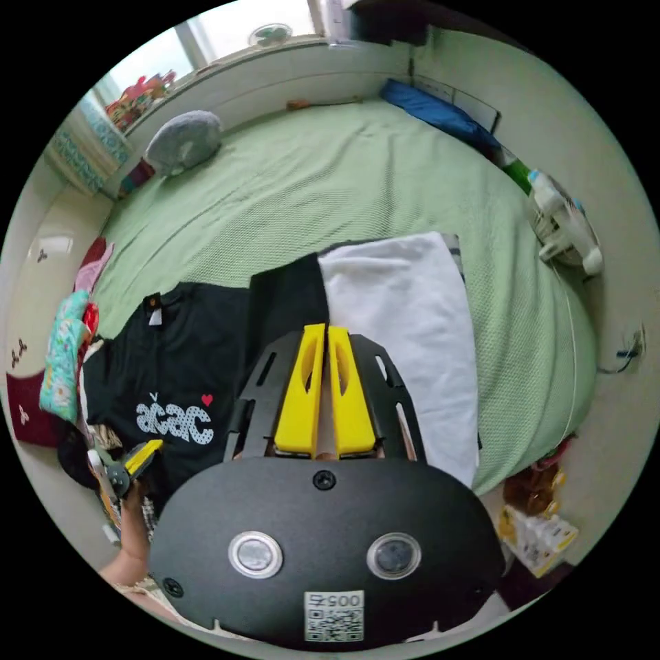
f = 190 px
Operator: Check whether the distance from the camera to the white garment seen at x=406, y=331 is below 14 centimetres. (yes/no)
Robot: No.
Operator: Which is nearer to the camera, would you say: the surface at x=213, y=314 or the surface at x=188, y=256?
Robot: The surface at x=213, y=314.
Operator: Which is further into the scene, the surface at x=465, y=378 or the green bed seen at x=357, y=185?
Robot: The green bed seen at x=357, y=185.
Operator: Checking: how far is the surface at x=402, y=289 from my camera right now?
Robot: 20.3 centimetres.
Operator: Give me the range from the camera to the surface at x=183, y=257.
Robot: 41.6 centimetres.
